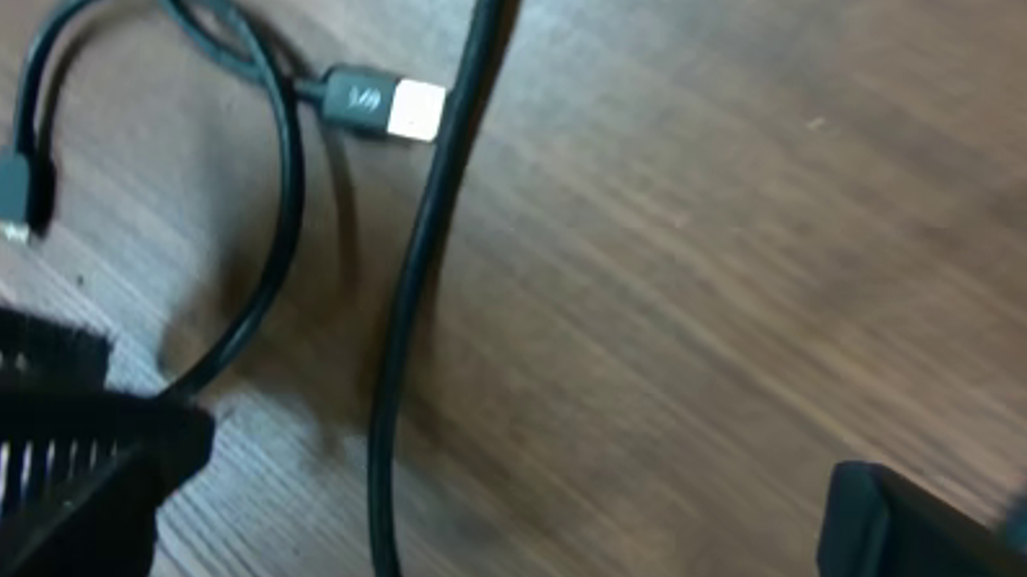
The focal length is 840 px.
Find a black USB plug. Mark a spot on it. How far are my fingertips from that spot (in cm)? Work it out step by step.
Where the fingertips would meet: pixel (499, 502), depth ≈ 9.5 cm
Black USB plug: pixel (381, 104), depth ≈ 20.3 cm
Ahead = object depth − fingertip depth = 20.3 − 9.5 = 10.8 cm
Right of the fingertips ≈ -2.9 cm
Down from the fingertips ≈ -5.6 cm
Straight-line distance = √(ahead² + right² + down²) = √(10.8² + (-2.9)² + (-5.6)²) = 12.5 cm
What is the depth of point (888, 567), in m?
0.081
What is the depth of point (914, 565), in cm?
7.7
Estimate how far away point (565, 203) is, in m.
0.188
